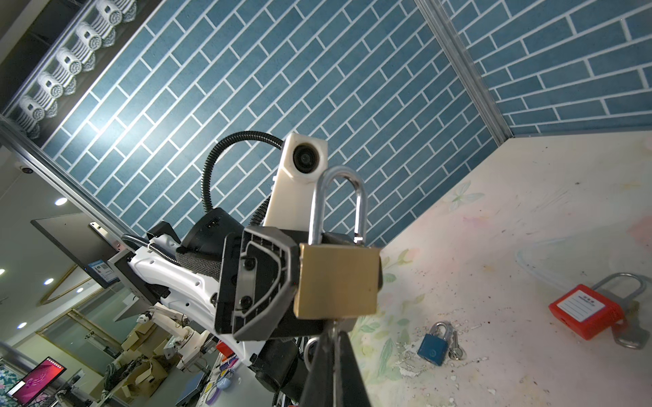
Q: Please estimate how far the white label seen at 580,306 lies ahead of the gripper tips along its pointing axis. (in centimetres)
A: 12.5cm
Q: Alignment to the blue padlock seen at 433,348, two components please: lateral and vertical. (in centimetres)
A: Right: 16.0cm / down: 24.6cm
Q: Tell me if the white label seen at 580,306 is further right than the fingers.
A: Yep
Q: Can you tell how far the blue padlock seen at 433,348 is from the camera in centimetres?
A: 35.4cm
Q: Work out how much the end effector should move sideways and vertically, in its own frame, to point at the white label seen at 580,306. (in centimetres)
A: Right: 28.8cm / down: 11.9cm
